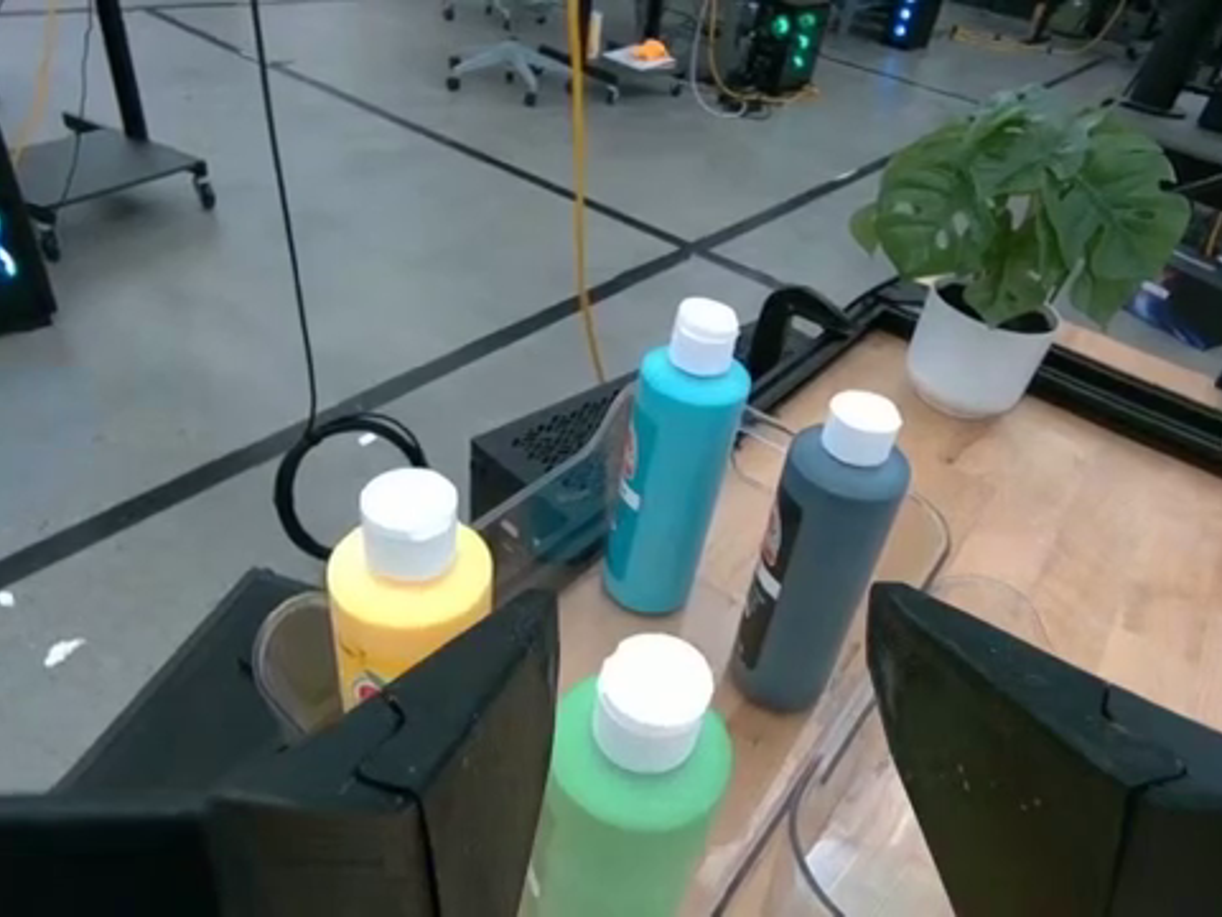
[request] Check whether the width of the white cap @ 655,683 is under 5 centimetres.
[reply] Yes.
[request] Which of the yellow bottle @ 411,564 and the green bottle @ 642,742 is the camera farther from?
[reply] It would be the yellow bottle.
